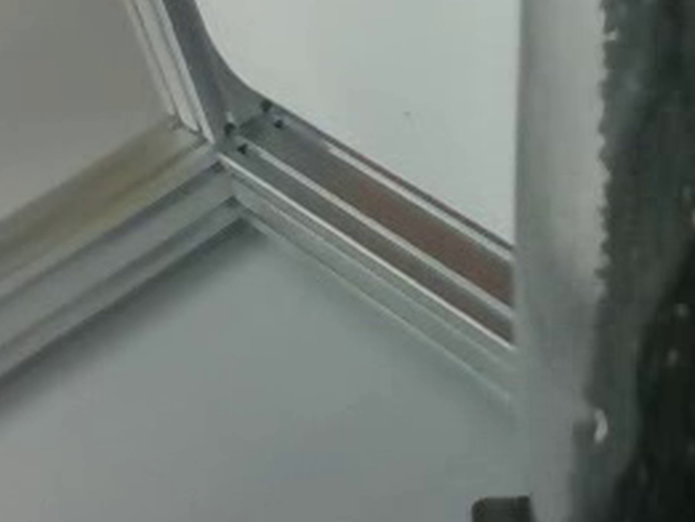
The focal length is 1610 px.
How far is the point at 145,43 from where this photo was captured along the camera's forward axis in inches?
40.98

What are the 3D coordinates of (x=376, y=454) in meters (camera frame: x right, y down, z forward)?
(0.016, 0.106, 0.884)

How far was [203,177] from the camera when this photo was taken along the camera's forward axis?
3.458 ft

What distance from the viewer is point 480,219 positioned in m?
0.69

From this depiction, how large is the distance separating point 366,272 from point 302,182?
0.09 m

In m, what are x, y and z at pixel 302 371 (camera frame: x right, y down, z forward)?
(-0.027, 0.065, 0.952)

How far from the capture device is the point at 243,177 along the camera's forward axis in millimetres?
1039

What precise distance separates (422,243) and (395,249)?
0.02 metres

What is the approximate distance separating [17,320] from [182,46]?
19.5cm

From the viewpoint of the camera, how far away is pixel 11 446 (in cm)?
95.9

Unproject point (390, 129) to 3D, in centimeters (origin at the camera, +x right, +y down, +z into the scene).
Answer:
(1.9, -5.9, 71.9)

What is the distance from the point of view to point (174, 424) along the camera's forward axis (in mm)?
944

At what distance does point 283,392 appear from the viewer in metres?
0.94

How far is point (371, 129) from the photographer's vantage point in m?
0.73

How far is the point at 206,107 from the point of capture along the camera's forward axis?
3.393 feet
